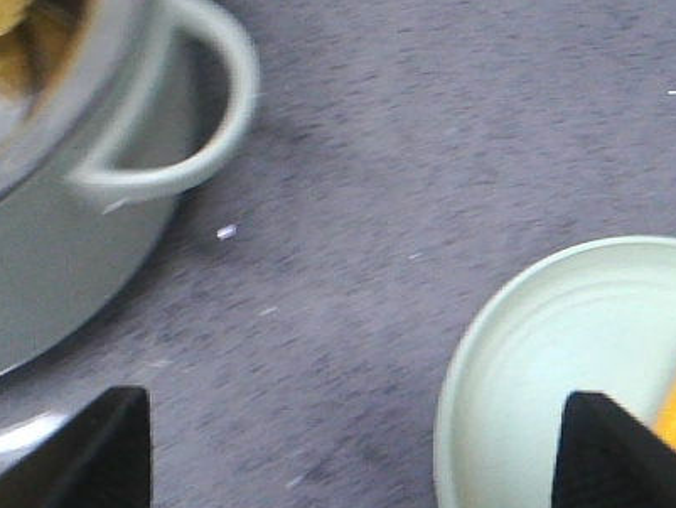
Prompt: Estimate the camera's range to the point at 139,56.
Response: Maybe 0.247 metres.

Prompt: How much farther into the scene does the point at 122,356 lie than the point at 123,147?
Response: By about 0.096 metres.

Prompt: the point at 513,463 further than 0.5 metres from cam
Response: Nope

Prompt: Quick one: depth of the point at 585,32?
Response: The point at 585,32 sits about 0.429 metres away.

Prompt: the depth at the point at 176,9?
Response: I'd say 0.261 metres.

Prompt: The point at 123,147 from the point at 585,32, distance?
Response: ~0.277 metres

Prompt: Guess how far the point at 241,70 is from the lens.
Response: About 0.255 metres.

